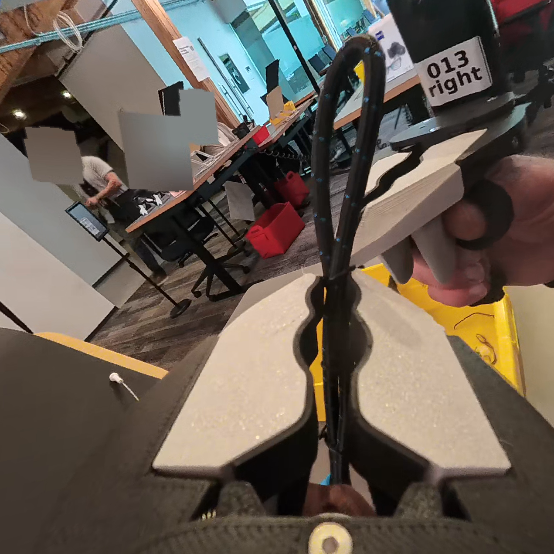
1. closest to cam between pixel (508, 310) and pixel (467, 110)?
Options: pixel (508, 310) | pixel (467, 110)
pixel (467, 110)
2. Tell me how far into the scene pixel (526, 316) sits, measured from the camera.
Options: 71.4 cm | 40.5 cm
40.5 cm
3. How far apart are pixel (526, 316) and pixel (508, 310) in real space, point to point?
Options: 11.3 cm | 5.7 cm
5.7 cm
4. What's the depth to pixel (307, 507)?
Options: 29.2 cm | 13.7 cm
13.7 cm
